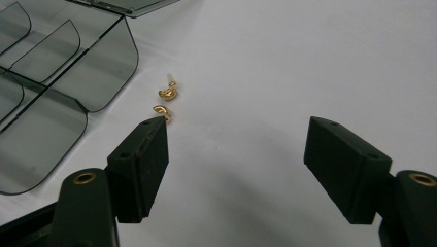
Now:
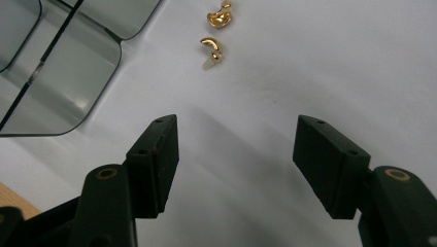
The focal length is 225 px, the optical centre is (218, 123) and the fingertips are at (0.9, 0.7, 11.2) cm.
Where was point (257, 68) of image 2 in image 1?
[200, 125]
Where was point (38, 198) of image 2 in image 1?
out of view
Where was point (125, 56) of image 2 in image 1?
[90, 126]
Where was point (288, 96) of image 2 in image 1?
[227, 142]
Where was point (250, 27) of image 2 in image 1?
[192, 98]
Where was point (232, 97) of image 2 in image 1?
[181, 148]
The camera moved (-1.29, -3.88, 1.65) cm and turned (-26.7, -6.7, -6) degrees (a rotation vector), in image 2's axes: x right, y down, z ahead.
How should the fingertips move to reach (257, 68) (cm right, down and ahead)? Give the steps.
In image 1: (200, 125)
Lens distortion: small
Without the rotation = (200, 125) rotated by (26.7, 6.7, 6) degrees = (232, 12)
Disparity in y = 12 - 68 = -56 px
Pixels from centre = 12 - 123 = -111 px
Depth = (focal length × move down - pixels from centre × move ahead) / disparity = (225 × (-3.88) - (-111) × 1.65) / (-56) = (-873 - (-183.15)) / (-56) = -689.85 / (-56) = 12.3 cm
Right of the camera = (x - centre x) × depth / focal length = (257 - 218) × 12.3 / 225 = 2.1 cm
Down from the camera = (y - centre y) × depth / focal length = (68 - 123) × 12.3 / 225 = -3.0 cm
Offset = (right, down, depth) - fingertips = (2.1, -3.0, 12.3) - (0.9, 0.7, 11.2) = (1.2, -3.7, 1.1) cm
Would closing now pinch that exact spot? no
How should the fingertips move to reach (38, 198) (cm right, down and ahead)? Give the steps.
In image 1: out of view, so can't triangulate
Depth ≈ 12.9 cm
Right of the camera = (x - centre x) × depth / focal length = (38 - 218) × 12.9 / 225 = -10.3 cm
Down from the camera = (y - centre y) × depth / focal length = (198 - 123) × 12.9 / 225 = 4.3 cm
Offset = (right, down, depth) - fingertips = (-10.3, 4.3, 12.9) - (0.9, 0.7, 11.2) = (-11.2, 3.6, 1.7) cm
Would closing now pinch that exact spot? no
